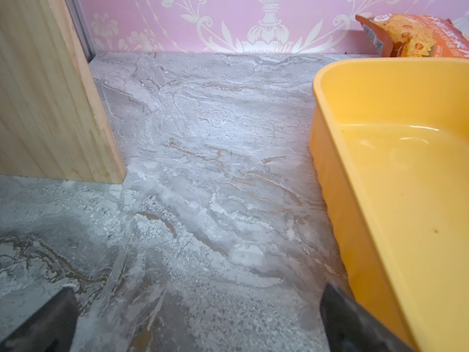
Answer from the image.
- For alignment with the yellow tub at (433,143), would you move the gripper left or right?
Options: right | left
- right
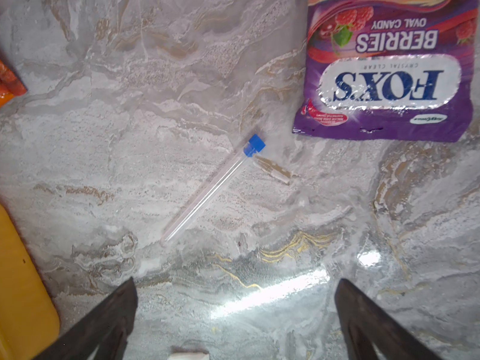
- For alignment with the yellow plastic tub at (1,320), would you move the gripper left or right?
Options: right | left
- left
